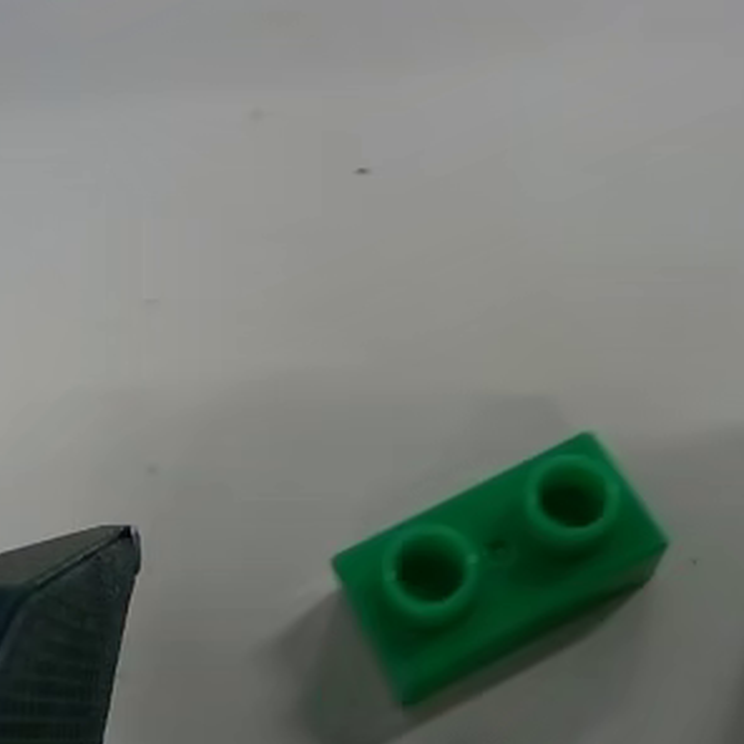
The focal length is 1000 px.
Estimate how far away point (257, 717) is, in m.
0.10
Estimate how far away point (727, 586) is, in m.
0.10
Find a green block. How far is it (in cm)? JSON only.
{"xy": [466, 581], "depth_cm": 9.2}
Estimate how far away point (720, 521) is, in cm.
10.7
